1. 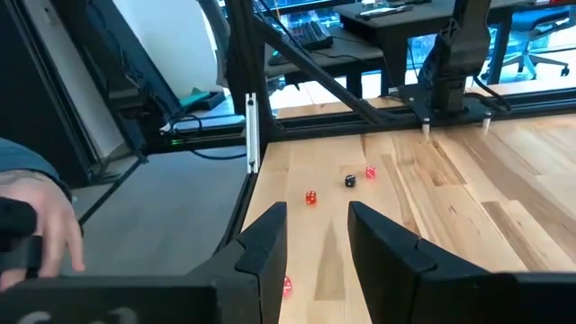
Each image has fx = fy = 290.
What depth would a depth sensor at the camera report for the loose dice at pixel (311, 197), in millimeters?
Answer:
420 mm
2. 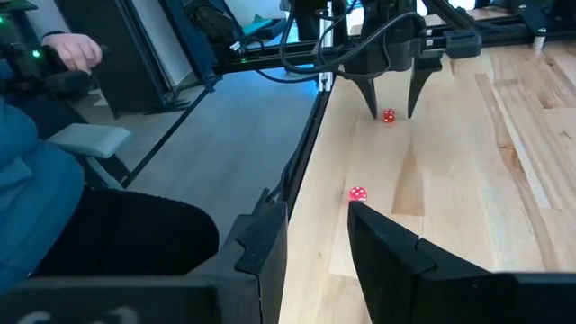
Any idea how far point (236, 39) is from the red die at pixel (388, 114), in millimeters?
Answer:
381 mm
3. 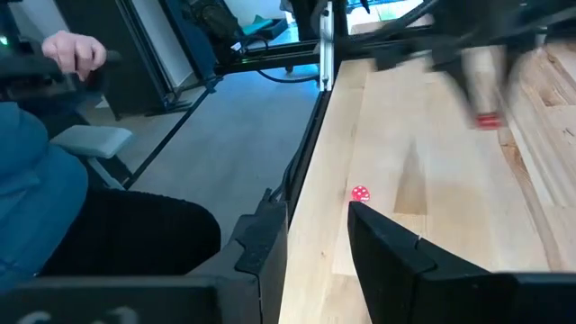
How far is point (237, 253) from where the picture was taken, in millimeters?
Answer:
67 mm
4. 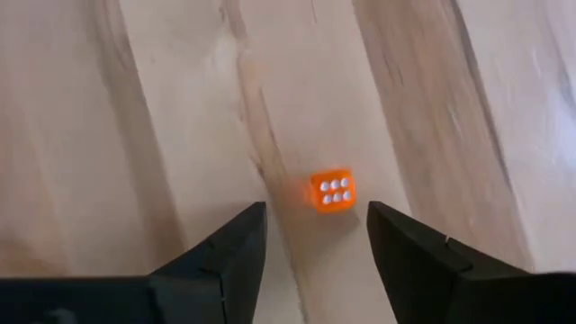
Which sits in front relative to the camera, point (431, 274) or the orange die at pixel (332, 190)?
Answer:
point (431, 274)
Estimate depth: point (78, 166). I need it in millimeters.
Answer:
113 mm
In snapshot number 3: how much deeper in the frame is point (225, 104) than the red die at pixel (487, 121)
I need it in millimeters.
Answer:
2040 mm
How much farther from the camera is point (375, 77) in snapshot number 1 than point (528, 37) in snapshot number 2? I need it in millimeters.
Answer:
479 mm
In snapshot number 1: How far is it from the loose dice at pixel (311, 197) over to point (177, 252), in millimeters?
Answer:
1307 mm
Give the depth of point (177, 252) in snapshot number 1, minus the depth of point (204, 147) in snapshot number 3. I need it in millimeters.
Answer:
-444 mm
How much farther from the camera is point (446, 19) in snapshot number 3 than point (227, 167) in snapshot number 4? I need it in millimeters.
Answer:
128 mm
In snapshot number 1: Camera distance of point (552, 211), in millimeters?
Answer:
344 mm
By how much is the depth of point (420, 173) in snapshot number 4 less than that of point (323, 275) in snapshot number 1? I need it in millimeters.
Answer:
196 mm
